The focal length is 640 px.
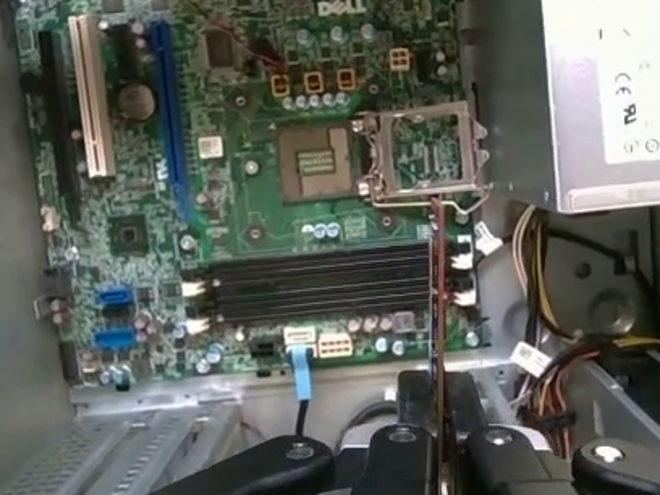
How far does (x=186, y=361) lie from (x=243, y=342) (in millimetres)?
36

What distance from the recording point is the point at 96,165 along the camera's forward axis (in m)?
0.359

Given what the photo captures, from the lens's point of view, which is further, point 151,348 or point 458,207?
point 151,348

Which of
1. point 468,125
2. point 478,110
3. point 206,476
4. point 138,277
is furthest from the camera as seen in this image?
point 138,277

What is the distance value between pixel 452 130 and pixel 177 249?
17.2 centimetres

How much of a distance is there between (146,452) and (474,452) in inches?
10.33

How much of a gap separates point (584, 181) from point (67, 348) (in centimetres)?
30.5

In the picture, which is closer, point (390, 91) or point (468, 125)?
point (468, 125)

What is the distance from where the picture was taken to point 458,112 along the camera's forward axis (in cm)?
33.3

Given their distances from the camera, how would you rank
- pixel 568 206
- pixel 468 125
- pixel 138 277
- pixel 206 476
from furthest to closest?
pixel 138 277, pixel 468 125, pixel 568 206, pixel 206 476

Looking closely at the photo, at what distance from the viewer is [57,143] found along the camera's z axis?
1.206ft

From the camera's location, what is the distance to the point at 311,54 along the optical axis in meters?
0.356

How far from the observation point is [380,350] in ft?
1.213

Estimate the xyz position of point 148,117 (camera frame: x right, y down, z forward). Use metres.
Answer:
(-0.100, -0.073, 0.362)

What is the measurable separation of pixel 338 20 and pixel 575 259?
0.196 meters

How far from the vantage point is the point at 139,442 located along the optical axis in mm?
355

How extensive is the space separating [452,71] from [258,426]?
0.797 feet

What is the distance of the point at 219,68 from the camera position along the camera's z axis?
36.1 cm

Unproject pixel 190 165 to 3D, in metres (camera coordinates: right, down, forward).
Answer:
(-0.079, -0.047, 0.370)

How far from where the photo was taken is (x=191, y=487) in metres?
0.102

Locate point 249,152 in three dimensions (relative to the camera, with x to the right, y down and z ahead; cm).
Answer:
(-4.5, -5.4, 36.7)

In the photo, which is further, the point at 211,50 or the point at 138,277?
the point at 138,277

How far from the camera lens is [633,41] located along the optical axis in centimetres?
20.9
